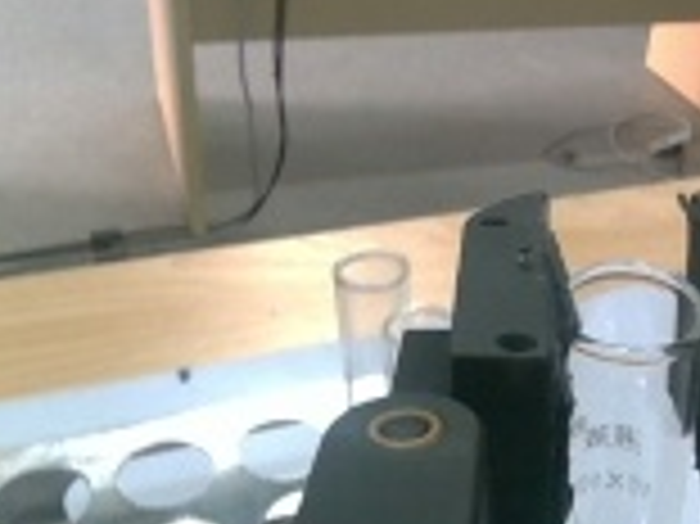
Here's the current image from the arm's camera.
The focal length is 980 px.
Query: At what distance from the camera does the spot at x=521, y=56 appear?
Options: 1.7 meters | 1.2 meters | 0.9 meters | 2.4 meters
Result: 2.4 meters
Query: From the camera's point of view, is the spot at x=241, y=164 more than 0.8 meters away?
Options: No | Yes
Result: Yes
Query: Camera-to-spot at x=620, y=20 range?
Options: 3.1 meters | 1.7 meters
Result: 1.7 meters
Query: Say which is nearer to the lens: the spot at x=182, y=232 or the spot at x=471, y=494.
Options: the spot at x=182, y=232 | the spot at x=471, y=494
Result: the spot at x=471, y=494
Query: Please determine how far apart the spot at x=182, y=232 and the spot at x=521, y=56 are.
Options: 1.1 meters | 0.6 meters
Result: 1.1 meters
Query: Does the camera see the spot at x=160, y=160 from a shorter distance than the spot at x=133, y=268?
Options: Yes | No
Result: No
